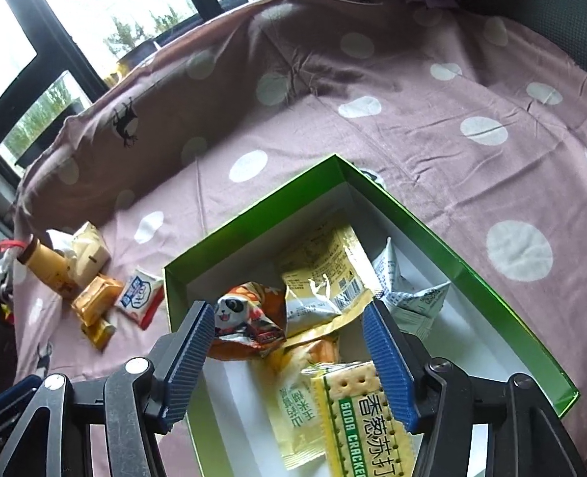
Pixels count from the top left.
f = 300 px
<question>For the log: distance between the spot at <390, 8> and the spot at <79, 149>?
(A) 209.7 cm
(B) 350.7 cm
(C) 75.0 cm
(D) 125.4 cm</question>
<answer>C</answer>
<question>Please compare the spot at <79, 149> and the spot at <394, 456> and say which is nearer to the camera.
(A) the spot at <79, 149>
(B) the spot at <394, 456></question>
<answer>B</answer>
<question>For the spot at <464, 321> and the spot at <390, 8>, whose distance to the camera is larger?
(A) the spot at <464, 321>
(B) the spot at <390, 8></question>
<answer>B</answer>
